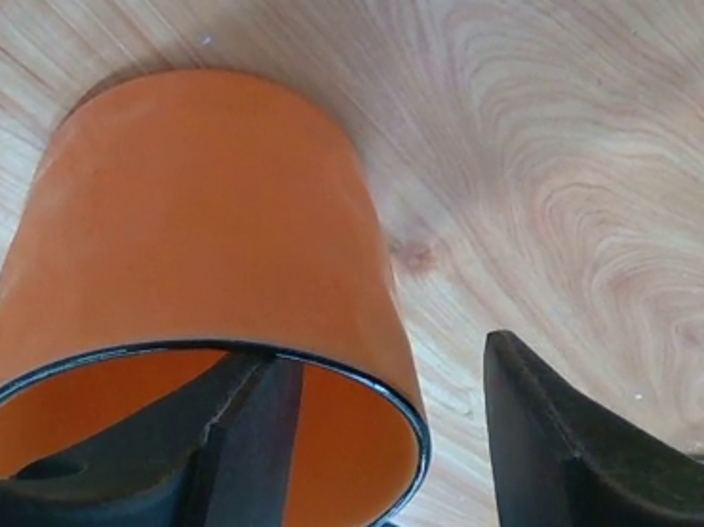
<question>Find the orange mug and give the pixel. If something is missing from the image, reply not visible.</question>
<answer>(202,223)</answer>
